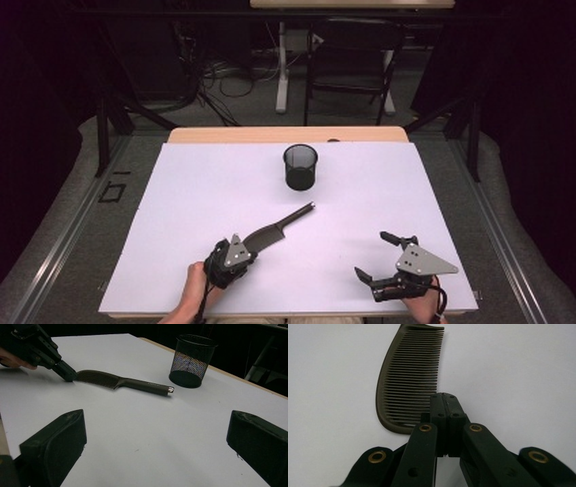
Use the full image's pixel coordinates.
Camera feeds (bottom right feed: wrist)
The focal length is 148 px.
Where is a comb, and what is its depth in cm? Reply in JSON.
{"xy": [407, 382], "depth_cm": 11.9}
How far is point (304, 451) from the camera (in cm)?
11.5
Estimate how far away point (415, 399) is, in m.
0.110
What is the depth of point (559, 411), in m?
0.102
